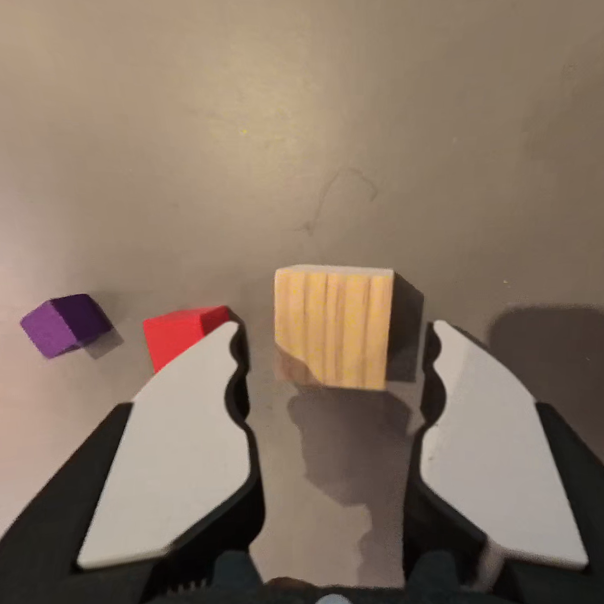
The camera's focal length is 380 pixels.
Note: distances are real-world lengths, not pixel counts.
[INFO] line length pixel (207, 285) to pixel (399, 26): 12.1 centimetres
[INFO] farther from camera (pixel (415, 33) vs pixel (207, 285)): pixel (207, 285)
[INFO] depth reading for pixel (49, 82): 18.0 centimetres
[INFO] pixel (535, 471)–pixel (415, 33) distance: 14.7 centimetres
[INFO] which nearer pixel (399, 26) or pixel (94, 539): pixel (94, 539)
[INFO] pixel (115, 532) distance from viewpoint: 6.2 centimetres
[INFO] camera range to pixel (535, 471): 6.5 centimetres
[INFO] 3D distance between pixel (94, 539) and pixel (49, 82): 18.4 centimetres
